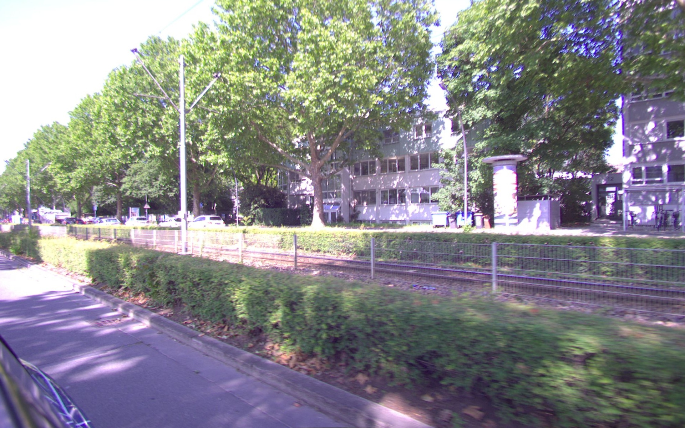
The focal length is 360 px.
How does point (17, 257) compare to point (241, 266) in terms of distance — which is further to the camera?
point (17, 257)

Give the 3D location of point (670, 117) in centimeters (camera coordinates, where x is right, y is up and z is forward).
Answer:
(2227, 618, 2380)

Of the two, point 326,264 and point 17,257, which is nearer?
point 326,264

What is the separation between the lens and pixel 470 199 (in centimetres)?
2413

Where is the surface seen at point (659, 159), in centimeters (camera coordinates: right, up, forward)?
(2187, 348, 2418)

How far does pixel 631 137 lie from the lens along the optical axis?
989 inches

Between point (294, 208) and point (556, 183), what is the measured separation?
84.5 feet

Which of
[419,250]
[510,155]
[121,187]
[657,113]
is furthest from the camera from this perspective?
[121,187]

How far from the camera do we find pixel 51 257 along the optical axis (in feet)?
33.4

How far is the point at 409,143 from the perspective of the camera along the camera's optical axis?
36664mm

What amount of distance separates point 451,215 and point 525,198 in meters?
5.50

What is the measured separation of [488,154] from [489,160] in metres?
0.39

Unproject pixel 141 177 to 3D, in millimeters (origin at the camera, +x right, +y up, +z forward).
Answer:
(-29661, 5256, 53894)

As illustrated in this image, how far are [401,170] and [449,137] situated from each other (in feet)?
19.9

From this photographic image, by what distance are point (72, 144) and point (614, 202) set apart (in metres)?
70.4

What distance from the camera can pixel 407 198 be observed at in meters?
37.0

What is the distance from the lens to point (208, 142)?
3819 cm

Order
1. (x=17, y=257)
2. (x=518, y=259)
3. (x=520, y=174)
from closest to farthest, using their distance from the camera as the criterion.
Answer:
(x=518, y=259) < (x=17, y=257) < (x=520, y=174)

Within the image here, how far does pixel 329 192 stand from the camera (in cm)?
4458

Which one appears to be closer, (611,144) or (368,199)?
(611,144)

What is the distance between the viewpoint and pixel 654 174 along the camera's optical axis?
27.5 meters

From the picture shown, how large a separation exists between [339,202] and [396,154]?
8.55 metres

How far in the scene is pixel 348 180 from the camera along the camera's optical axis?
136 feet
